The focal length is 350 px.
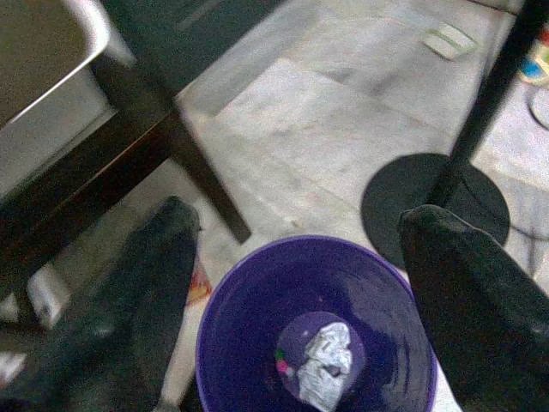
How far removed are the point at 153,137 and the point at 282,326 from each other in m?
0.422

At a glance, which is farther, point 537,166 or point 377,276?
point 537,166

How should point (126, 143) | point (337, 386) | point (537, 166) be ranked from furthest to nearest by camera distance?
point (537, 166) → point (337, 386) → point (126, 143)

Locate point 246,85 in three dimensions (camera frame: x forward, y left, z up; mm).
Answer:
(981, 72, 334)

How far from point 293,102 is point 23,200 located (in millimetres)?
685

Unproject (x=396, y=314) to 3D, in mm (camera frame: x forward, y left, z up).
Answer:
(459, -164, -145)

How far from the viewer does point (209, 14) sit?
93.8 cm

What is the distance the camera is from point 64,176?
15.69 inches

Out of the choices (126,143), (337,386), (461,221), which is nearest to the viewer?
(461,221)

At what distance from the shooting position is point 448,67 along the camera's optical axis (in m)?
0.887

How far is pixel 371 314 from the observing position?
1.809 feet

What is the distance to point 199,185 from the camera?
1.883 ft

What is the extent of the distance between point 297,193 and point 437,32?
600 millimetres

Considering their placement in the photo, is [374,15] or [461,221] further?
[374,15]

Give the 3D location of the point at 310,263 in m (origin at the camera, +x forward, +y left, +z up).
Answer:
(0.500, -0.055, -0.085)

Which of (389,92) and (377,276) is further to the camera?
(389,92)

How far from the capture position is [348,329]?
0.651 metres

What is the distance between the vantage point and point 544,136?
29.78 inches

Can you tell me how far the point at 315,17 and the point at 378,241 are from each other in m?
0.725

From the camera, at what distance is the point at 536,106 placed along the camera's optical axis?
79.2cm

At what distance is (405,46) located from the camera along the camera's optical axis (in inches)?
36.98

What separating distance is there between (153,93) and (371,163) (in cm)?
54.0

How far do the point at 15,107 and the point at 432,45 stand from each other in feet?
3.138
